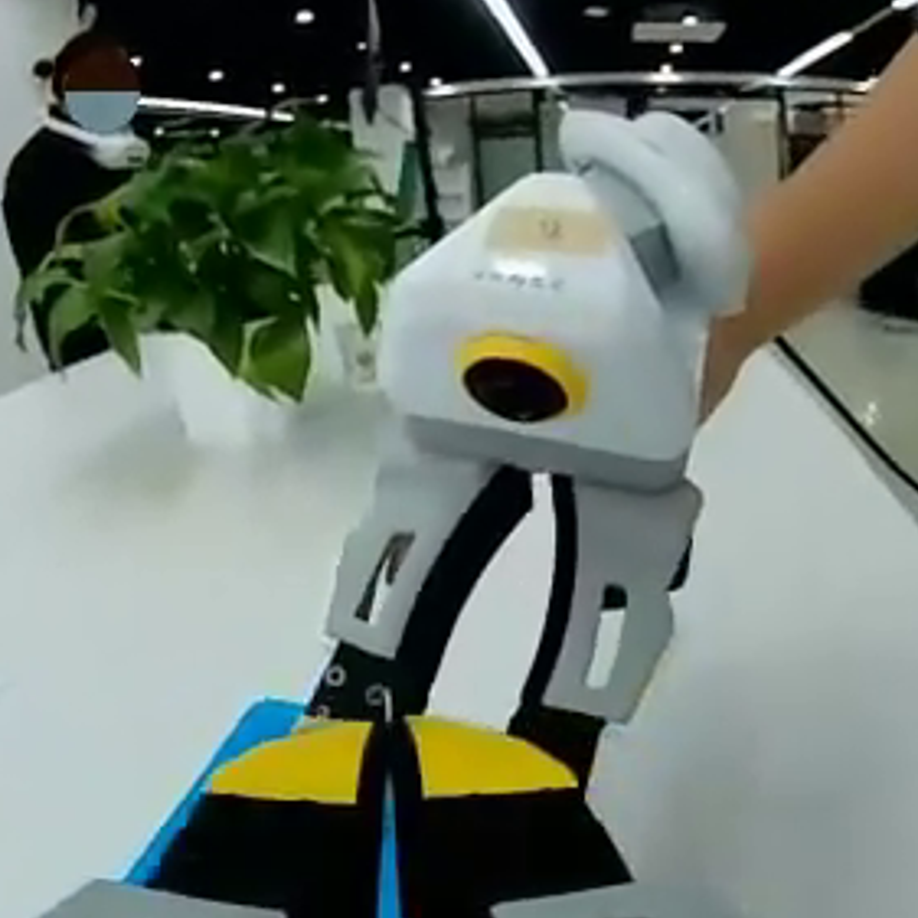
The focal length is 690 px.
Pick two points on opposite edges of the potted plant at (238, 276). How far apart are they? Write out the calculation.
Actual size ≈ 30.8 cm
Edge pixels: (121, 358), (376, 181)
Size in pixels = √((376 - 121)² + (358 - 181)²) = 310 px
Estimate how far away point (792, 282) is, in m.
0.21
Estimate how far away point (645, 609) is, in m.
0.15
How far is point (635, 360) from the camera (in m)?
0.13
